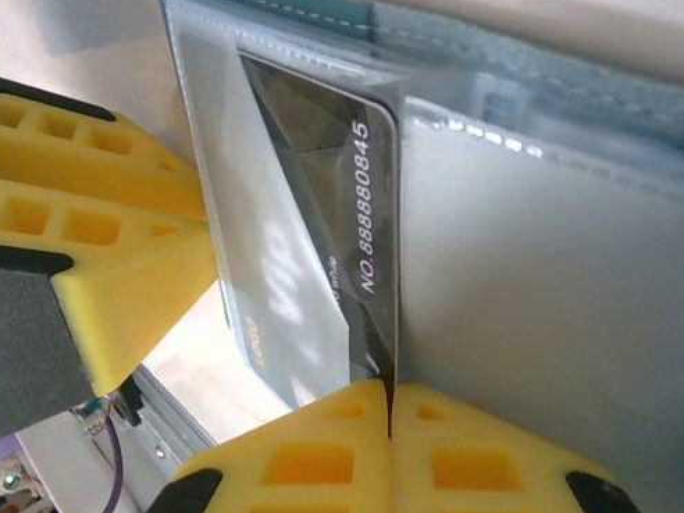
<question>How far must the end effector travel sideways and vertically to aim directly at the card holder located at (615, 235) in m?</question>
<answer>right: 0.023, then up: 0.044</answer>
